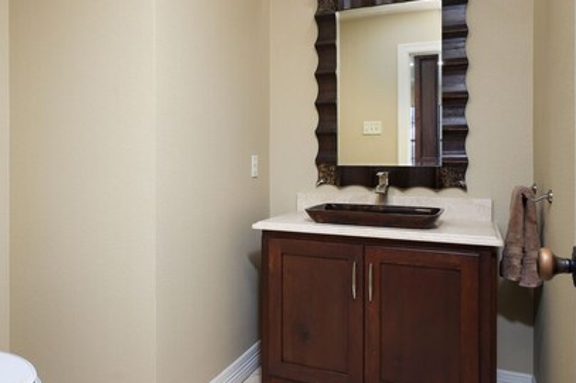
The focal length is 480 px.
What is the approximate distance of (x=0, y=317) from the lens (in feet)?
7.14

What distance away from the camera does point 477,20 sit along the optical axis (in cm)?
251

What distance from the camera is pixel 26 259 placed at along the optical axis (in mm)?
2161

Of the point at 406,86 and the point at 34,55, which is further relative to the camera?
the point at 406,86

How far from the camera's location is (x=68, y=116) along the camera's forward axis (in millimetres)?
2022

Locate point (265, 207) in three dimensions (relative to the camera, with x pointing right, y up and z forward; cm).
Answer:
(-14, -9, 288)

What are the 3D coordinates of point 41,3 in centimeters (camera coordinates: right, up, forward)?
(-111, 85, 204)

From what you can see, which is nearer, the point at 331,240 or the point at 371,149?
the point at 331,240

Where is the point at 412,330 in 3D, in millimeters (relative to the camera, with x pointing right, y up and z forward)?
(512, -574, 2131)

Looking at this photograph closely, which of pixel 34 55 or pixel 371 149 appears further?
pixel 371 149

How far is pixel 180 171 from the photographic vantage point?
205cm

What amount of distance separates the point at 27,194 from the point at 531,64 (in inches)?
97.6

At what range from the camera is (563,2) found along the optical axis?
5.17ft

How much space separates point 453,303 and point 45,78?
1995 millimetres

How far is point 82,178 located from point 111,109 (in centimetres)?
33

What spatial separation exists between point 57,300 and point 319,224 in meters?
1.23

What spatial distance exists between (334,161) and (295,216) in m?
0.43

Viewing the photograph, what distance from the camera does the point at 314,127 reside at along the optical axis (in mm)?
2822

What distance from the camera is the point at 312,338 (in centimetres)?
229

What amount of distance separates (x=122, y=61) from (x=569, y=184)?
163cm

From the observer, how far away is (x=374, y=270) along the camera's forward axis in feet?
7.09
